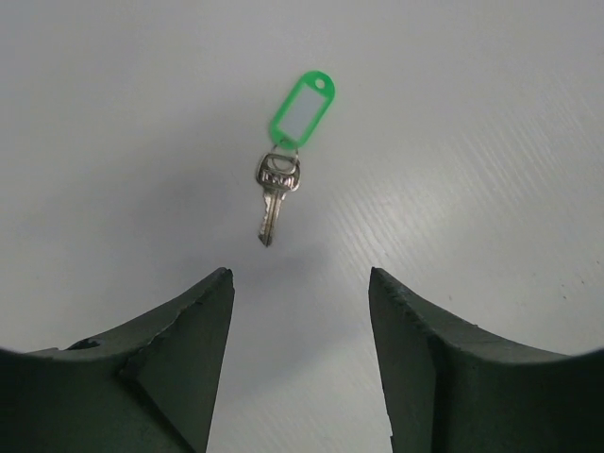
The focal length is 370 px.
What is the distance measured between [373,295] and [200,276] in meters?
0.111

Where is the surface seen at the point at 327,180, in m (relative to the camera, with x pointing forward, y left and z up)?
(0.214, -0.014, 0.029)

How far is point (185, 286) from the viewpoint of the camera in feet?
0.699

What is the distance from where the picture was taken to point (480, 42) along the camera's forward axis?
0.214m

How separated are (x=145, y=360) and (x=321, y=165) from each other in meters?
0.163

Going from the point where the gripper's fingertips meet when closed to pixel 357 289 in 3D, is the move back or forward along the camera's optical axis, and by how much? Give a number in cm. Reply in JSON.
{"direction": "forward", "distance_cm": 6.8}

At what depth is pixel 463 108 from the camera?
0.215m

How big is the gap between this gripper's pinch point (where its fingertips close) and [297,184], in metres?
0.077

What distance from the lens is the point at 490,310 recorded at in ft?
0.725

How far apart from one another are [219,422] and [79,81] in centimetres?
21.1

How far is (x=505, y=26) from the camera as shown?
0.214 m

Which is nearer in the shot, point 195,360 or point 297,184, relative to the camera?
point 195,360

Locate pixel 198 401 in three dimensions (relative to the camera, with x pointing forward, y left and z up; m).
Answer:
(0.101, 0.028, -0.047)

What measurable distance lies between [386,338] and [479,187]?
0.463ft

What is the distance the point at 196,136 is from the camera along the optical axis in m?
0.209

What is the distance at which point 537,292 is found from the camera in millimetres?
222

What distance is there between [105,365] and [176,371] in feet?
0.104

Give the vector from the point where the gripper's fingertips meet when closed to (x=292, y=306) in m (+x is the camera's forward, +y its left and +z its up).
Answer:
(0.066, 0.006, -0.026)

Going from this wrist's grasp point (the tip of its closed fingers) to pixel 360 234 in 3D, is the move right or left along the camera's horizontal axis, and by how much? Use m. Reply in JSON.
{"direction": "right", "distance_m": 0.034}

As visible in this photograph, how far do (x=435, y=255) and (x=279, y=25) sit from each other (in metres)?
0.160

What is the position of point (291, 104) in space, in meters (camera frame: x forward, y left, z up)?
(0.209, 0.006, 0.071)

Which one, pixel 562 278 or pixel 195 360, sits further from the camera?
pixel 562 278

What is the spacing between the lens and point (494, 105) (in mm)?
216

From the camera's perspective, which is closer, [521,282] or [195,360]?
[195,360]

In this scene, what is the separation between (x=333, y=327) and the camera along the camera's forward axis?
21.7cm
